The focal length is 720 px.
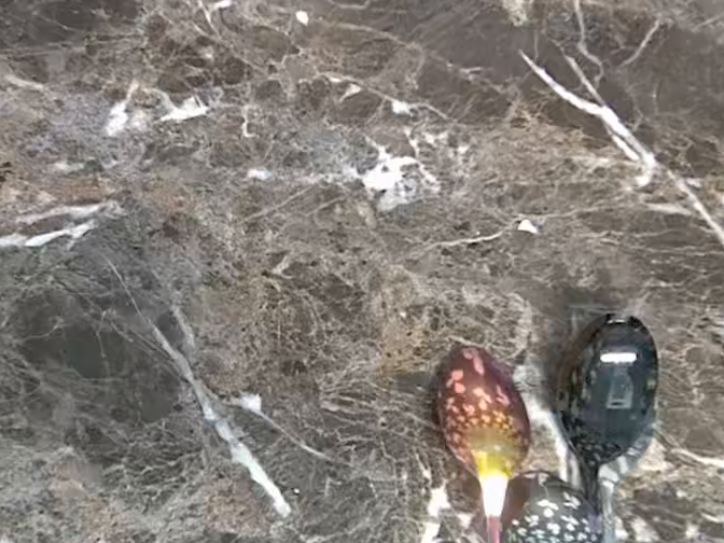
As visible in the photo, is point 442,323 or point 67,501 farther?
point 442,323

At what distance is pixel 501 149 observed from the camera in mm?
343

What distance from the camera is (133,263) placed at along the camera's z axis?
284mm

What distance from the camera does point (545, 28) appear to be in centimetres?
37.7

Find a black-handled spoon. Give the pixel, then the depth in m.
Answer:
[558,539], 0.274 m

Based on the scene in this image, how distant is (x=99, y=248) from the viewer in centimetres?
28.3

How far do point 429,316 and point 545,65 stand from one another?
13.8 centimetres

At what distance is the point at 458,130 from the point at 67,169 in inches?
6.74

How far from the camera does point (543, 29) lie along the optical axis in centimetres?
37.7

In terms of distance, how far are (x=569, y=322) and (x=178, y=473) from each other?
6.75 inches

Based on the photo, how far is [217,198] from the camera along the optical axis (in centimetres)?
30.3

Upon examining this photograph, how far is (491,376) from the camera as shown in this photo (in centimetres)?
28.6

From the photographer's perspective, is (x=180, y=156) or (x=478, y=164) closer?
(x=180, y=156)

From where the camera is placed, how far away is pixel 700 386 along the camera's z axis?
12.43 inches

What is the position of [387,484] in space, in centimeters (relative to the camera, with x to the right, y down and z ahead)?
(0.9, 7.6, 27.0)

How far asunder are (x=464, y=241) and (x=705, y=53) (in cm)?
16.7

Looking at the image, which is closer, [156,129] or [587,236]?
[156,129]

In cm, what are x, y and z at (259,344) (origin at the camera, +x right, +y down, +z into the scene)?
(-4.2, 2.8, 28.1)
